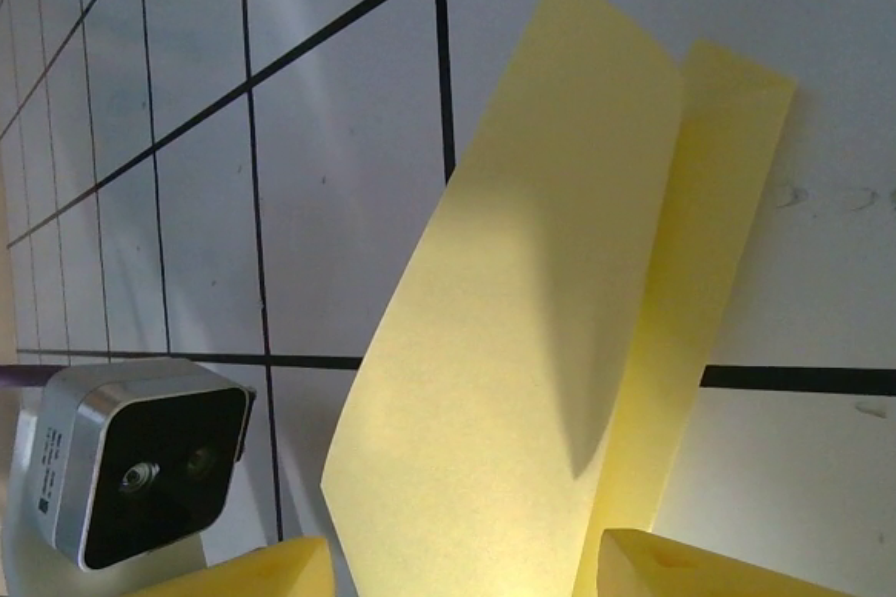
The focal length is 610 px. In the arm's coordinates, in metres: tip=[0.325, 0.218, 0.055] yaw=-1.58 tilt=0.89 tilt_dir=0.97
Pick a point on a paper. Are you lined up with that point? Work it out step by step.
Paper: pixel (736, 103)
Spot straight below the gripper: (613, 507)
Error right in the picture ≈ 0.027 m
Error up in the picture ≈ 0.073 m
Picture right, in the arm's axes = (cos(yaw), sin(yaw)) = (cos(-1.58), sin(-1.58)) = (-0.009, -1.000)
Picture up, in the arm's axes = (-sin(yaw), cos(yaw)) = (1.000, -0.009)
Move = error right * picture right + error up * picture up = 0.027 * (-0.009, -1.000) + 0.073 * (1.000, -0.009) = (0.073, -0.028) m
Target = tip + move = (0.325, 0.218) + (0.073, -0.028) = (0.398, 0.190) m
Distance to move = sqrt(0.073^2 + (-0.028)^2) = 0.078 m
Lined up (within 0.02 m)? 0.078 >= 0.02, so no
